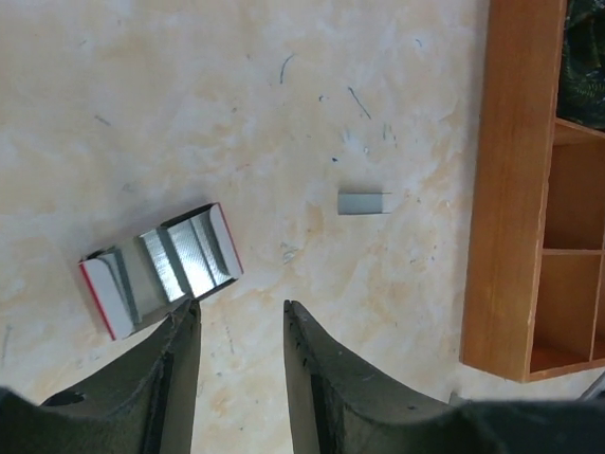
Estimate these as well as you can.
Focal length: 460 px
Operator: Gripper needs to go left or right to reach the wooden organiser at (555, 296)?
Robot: Right
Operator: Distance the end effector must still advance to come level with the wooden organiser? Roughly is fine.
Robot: 12 centimeters
